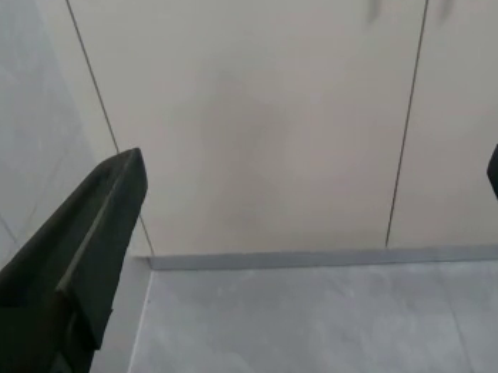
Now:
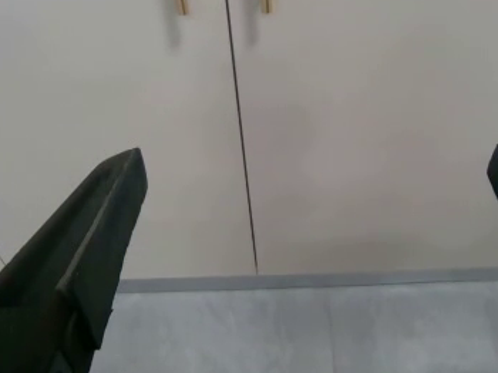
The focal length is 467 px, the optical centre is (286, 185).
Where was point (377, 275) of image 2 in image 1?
[481, 245]
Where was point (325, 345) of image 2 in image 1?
[442, 311]
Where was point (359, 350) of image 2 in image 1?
[474, 315]
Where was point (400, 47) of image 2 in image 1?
out of view
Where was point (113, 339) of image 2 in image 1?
[233, 312]
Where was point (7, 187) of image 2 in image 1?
[173, 159]
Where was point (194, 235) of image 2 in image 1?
[336, 205]
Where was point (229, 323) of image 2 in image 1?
[348, 294]
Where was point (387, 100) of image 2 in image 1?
out of view
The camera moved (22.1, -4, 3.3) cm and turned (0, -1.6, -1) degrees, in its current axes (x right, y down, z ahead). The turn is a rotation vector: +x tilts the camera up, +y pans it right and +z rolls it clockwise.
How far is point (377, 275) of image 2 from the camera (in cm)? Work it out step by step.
Match in image 1: (481, 245)
Lens distortion: small
With the camera's turn undone = (481, 245) rotated by (0, 1.6, 1) degrees = (495, 249)
Disparity in x = 495 - 377 = 118 px
Pixels from centre = 495 - 286 = 209 px
Depth = (focal length · move right - pixels from centre · move ahead) / disparity = (467 · 22.1 - 209 · 3.3) / 118 = (10320.7 - 689.7) / 118 = 9631 / 118 = 81.6 cm
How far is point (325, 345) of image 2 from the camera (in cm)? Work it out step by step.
Match in image 1: (442, 311)
Lens distortion: small
With the camera's turn undone = (442, 311) rotated by (0, 1.6, 1) degrees = (454, 315)
Disparity in x = 454 - 325 = 129 px
Pixels from centre = 454 - 286 = 168 px
Depth = (focal length · move right - pixels from centre · move ahead) / disparity = (467 · 22.1 - 168 · 3.3) / 129 = (10320.7 - 554.4) / 129 = 9766.3 / 129 = 75.7 cm
